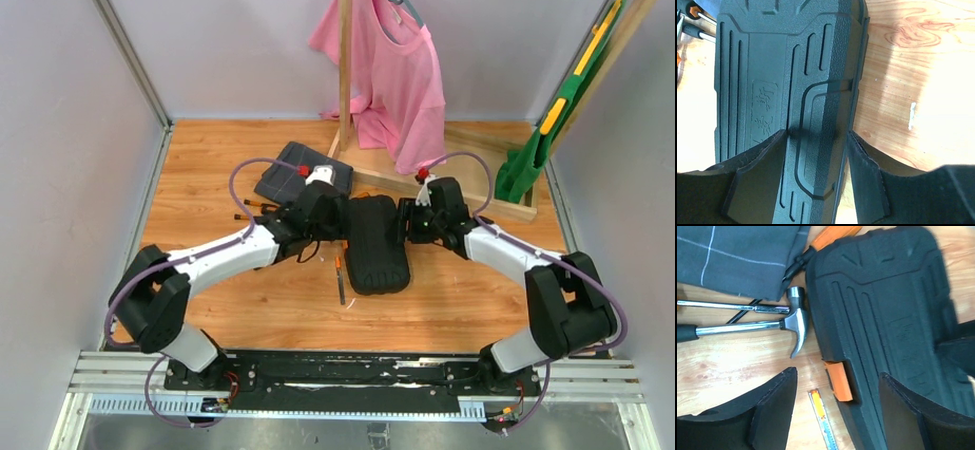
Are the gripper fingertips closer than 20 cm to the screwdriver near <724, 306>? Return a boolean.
true
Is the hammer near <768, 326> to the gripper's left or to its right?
left
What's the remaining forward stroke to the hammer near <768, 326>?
about 7.4 cm
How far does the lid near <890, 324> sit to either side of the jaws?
4.7 cm right
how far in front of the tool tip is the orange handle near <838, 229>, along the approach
about 15.7 cm
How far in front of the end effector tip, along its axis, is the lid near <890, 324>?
about 6.3 cm
